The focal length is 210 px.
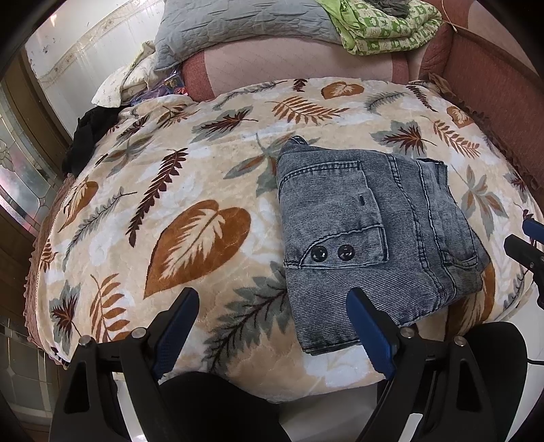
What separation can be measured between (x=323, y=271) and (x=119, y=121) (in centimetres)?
85.8

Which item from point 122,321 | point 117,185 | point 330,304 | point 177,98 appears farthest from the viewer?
point 177,98

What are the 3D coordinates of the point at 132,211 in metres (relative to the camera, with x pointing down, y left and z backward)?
(-0.038, 0.237, -0.299)

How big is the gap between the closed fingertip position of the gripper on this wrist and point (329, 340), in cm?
6.4

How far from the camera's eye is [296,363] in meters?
0.174

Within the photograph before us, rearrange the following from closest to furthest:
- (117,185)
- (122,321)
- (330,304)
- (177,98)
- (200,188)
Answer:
(330,304) < (122,321) < (200,188) < (117,185) < (177,98)

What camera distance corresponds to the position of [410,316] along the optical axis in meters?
0.125

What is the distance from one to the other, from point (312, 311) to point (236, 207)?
0.559 ft

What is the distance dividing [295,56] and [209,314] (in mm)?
701

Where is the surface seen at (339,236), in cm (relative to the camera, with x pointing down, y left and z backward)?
(0.2, -6.1, -17.8)

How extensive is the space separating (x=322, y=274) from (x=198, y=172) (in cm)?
26.8

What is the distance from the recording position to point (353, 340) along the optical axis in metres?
0.132

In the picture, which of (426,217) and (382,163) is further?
(382,163)

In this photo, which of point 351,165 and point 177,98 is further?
point 177,98

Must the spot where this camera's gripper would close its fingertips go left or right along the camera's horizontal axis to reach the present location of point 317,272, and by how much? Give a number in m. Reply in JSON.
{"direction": "right", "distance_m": 0.040}

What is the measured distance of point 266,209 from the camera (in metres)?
0.263

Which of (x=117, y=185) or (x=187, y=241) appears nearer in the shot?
(x=187, y=241)

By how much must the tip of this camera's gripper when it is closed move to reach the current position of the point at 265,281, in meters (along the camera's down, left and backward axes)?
(0.014, 0.006, -0.081)

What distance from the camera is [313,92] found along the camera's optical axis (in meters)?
0.443

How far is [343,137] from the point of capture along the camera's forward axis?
330mm

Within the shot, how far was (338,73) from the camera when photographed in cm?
49.9

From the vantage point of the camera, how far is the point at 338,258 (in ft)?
0.568

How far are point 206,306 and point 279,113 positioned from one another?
1.322 feet

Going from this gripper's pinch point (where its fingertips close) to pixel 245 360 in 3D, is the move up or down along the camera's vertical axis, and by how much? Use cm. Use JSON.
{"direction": "down", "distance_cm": 9.1}

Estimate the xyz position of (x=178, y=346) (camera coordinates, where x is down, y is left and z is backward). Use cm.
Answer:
(5.4, 4.4, -8.2)

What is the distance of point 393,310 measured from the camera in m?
0.127

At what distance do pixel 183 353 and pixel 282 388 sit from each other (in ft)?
0.368
